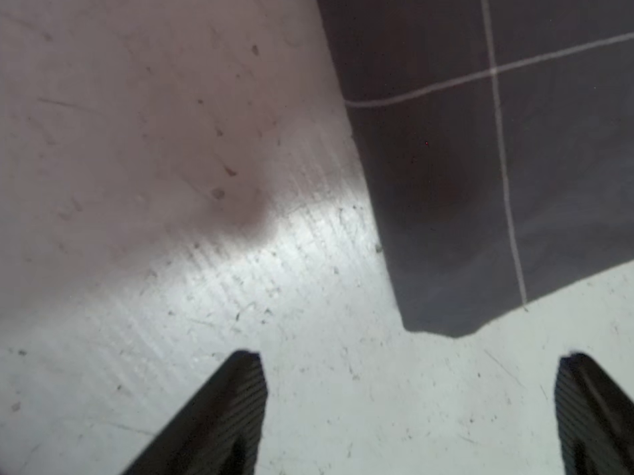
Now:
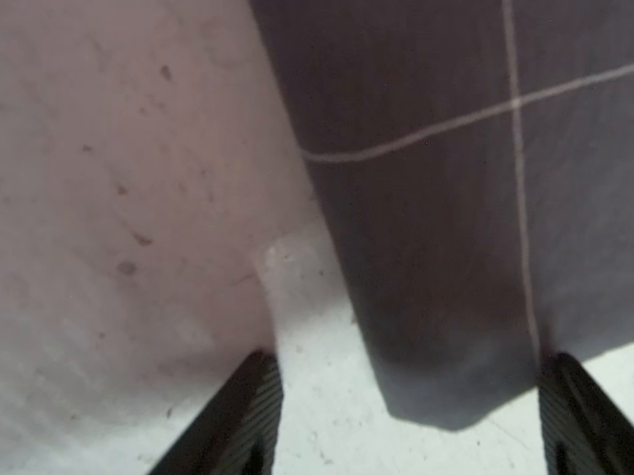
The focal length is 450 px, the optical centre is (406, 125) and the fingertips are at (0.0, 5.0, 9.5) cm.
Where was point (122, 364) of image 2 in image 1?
[207, 271]
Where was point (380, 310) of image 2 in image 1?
[397, 225]
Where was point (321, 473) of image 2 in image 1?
[349, 388]
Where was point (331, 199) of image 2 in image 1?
[363, 134]
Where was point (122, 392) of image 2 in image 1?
[205, 295]
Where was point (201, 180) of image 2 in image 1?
[273, 129]
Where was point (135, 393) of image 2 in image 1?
[215, 297]
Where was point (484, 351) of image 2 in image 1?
[477, 268]
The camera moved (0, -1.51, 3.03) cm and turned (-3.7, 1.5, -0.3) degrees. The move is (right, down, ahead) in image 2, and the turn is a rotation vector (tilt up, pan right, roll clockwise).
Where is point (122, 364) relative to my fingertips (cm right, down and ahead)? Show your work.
Same point in image 1: (207, 271)
Lens distortion: small
With the camera's turn undone = (207, 271) rotated by (3.7, -1.5, 0.3) degrees = (196, 240)
Shift in y = 240 - 364 = -124 px
Pixels from centre = 240 - 125 = 115 px
Depth = (focal length * move down - pixels from centre * move ahead) / shift = (450 * (-1.51) - 115 * 3.03) / (-124) = (-679.5 - 348.45) / (-124) = -1027.95 / (-124) = 8.3 cm
Right of the camera ≈ -5.3 cm
Down from the camera ≈ 4.1 cm
Offset = (right, down, depth) - fingertips = (-5.3, 4.1, 8.3) - (0.0, 5.0, 9.5) = (-5.3, -0.9, -1.2) cm
Would the fingertips close on that exact spot? no
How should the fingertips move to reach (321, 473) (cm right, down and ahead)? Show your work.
Same point in image 1: (349, 388)
Lens distortion: small
With the camera's turn undone = (349, 388) rotated by (3.7, -1.5, 0.3) degrees = (338, 351)
Shift in y = 351 - 473 = -122 px
Pixels from centre = 351 - 125 = 226 px
Depth = (focal length * move down - pixels from centre * move ahead) / shift = (450 * (-1.51) - 226 * 3.03) / (-122) = (-679.5 - 684.78) / (-122) = -1364.28 / (-122) = 11.2 cm
Right of the camera ≈ -2.1 cm
Down from the camera ≈ 8.2 cm
Offset = (right, down, depth) - fingertips = (-2.1, 8.2, 11.2) - (0.0, 5.0, 9.5) = (-2.1, 3.2, 1.7) cm
Would the fingertips close on that exact spot? no
